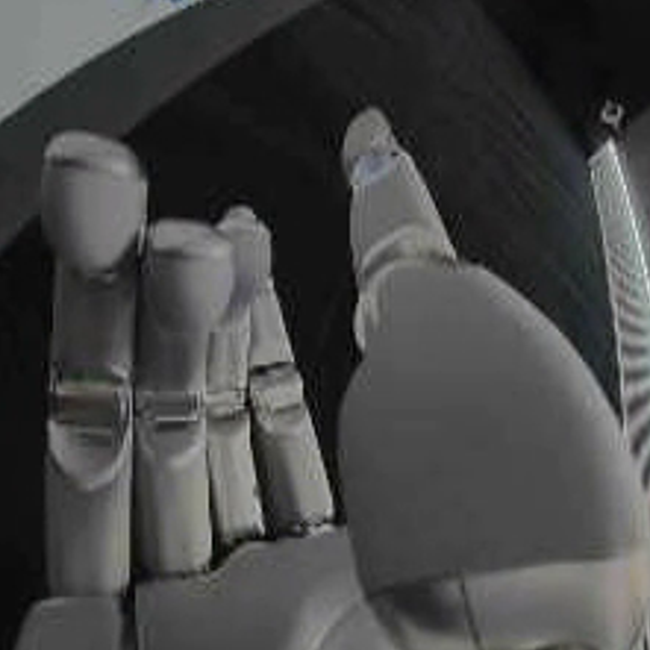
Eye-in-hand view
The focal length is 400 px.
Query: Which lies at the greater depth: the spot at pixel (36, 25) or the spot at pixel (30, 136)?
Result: The spot at pixel (30, 136).
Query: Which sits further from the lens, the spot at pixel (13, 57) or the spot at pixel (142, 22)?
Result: The spot at pixel (142, 22).
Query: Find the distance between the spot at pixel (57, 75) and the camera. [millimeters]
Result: Approximately 196mm.
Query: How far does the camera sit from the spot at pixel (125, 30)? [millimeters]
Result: Approximately 231mm.
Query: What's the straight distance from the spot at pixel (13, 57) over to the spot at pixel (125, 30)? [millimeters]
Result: Approximately 98mm.
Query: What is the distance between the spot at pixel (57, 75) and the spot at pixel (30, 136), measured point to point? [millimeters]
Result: Approximately 48mm.
